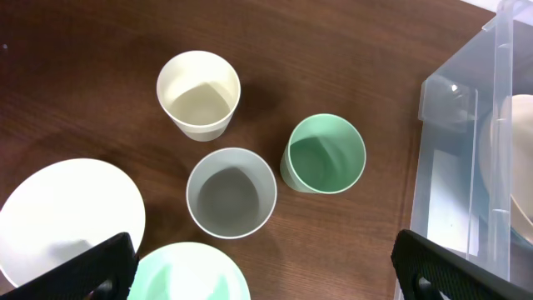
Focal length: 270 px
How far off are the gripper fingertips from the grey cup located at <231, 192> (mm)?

approximately 217 mm

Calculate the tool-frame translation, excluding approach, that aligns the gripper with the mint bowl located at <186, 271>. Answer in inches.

left 3 in; down 6 in

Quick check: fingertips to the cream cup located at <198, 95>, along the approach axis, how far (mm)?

approximately 246 mm

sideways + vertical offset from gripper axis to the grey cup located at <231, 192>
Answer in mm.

left 40 mm; down 106 mm

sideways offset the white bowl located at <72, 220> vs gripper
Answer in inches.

left 8 in

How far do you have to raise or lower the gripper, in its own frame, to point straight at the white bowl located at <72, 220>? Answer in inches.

down 4 in

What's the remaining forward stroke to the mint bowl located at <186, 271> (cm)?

approximately 13 cm

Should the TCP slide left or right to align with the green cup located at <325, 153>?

right

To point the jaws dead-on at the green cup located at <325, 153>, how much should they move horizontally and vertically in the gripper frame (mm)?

right 69 mm; down 73 mm

